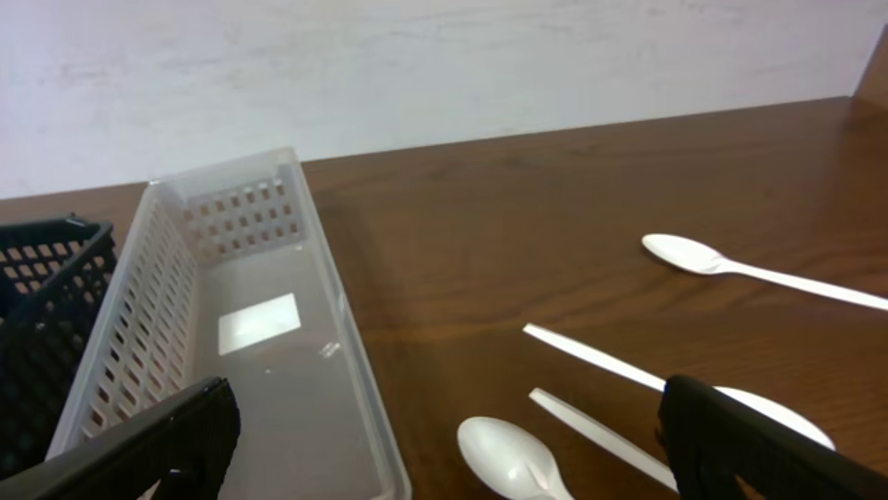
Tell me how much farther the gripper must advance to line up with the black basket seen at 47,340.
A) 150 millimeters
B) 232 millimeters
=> A) 150 millimeters
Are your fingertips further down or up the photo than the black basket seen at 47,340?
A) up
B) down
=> B) down
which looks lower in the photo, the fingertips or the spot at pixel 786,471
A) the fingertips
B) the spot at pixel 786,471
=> B) the spot at pixel 786,471
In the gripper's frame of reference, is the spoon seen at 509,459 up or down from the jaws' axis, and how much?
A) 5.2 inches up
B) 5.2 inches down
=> B) 5.2 inches down
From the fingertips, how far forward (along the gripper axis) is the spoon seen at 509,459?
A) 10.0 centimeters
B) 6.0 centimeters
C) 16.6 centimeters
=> A) 10.0 centimeters
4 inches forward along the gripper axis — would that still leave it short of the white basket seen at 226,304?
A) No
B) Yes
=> B) Yes
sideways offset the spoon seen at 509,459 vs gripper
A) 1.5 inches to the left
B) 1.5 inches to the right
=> B) 1.5 inches to the right
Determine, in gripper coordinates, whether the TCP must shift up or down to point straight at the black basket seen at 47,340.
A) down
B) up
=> A) down
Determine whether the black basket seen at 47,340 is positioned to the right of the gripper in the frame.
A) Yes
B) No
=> B) No
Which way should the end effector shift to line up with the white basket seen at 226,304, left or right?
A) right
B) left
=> B) left
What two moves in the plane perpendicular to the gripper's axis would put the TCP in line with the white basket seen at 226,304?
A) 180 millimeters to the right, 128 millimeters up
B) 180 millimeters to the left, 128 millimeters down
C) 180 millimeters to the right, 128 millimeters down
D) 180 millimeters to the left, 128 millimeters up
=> B) 180 millimeters to the left, 128 millimeters down
